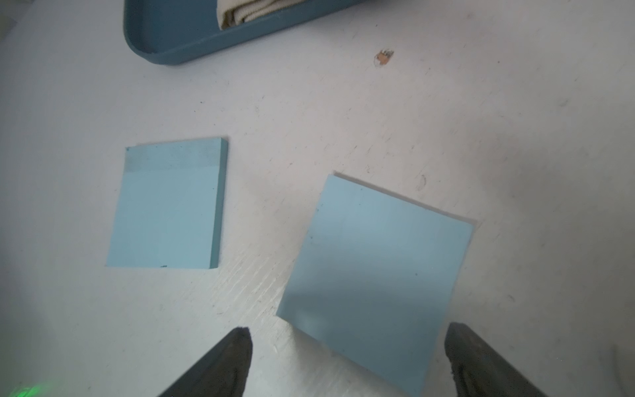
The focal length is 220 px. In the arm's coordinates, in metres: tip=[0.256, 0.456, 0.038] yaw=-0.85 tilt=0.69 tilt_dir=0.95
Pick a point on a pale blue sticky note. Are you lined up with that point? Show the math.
Pale blue sticky note: pixel (369, 290)
Going straight down, the gripper lands at: (342, 319)
Gap right in the image: about 0.014 m
Gap up in the image: about 0.014 m
Image right, in the arm's axes = (cos(yaw), sin(yaw)) = (cos(-0.85), sin(-0.85)) = (0.660, -0.751)
Image up, in the arm's axes = (-sin(yaw), cos(yaw)) = (0.751, 0.660)
Move = gap right * image right + gap up * image up = 0.014 * (0.660, -0.751) + 0.014 * (0.751, 0.660) = (0.020, -0.001) m
Target = tip + move = (0.256, 0.456) + (0.020, -0.001) = (0.276, 0.455) m
Distance to move = sqrt(0.020^2 + (-0.001)^2) = 0.02002 m
Lined up (within 0.02 m)? 0.02002 >= 0.02, so no
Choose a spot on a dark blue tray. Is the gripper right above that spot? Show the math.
Dark blue tray: pixel (173, 32)
Going straight down, the gripper lands at: (342, 319)
Gap right in the image: about -0.135 m
Gap up in the image: about 0.192 m
Image right, in the arm's axes = (cos(yaw), sin(yaw)) = (cos(-0.85), sin(-0.85)) = (0.660, -0.751)
Image up, in the arm's axes = (-sin(yaw), cos(yaw)) = (0.751, 0.660)
Move = gap right * image right + gap up * image up = -0.135 * (0.660, -0.751) + 0.192 * (0.751, 0.660) = (0.055, 0.228) m
Target = tip + move = (0.256, 0.456) + (0.055, 0.228) = (0.311, 0.684) m
Distance to move = sqrt(0.055^2 + 0.228^2) = 0.235 m
Lined up (within 0.02 m)? 0.235 >= 0.02, so no
